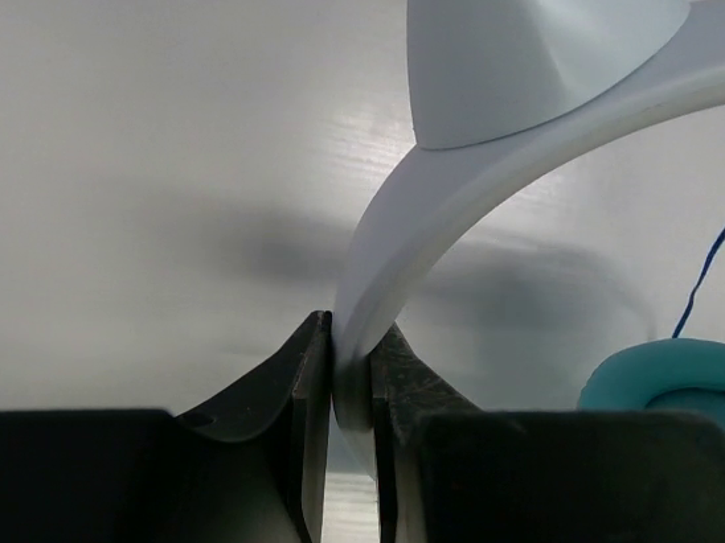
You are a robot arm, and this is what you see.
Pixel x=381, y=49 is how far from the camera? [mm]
Around 233 millimeters
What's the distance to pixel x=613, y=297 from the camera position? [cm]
Around 25.5 centimeters
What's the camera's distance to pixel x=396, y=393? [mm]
Around 88 millimeters
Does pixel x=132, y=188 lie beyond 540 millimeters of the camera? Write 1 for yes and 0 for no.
0
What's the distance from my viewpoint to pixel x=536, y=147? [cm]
Around 8.3 centimeters
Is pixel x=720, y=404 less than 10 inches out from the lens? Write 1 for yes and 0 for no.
1
